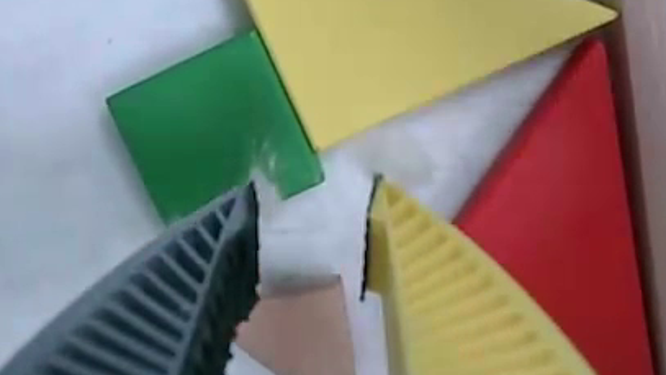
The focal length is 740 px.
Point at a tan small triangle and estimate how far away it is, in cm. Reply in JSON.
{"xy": [310, 344], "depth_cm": 16.6}
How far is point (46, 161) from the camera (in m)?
0.167
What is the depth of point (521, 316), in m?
0.101
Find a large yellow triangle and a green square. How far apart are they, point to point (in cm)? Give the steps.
Large yellow triangle: at (383, 7), depth ~ 15.6 cm
Green square: at (207, 126), depth ~ 15.7 cm
Offset across the image ~ 4.5 cm
Depth offset = 15.7 - 15.6 = 0.1 cm
Distance = sqrt(offset across the image**2 + depth offset**2) = sqrt(4.5**2 + 0.1**2) = 4.5 cm
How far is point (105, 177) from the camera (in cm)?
16.7
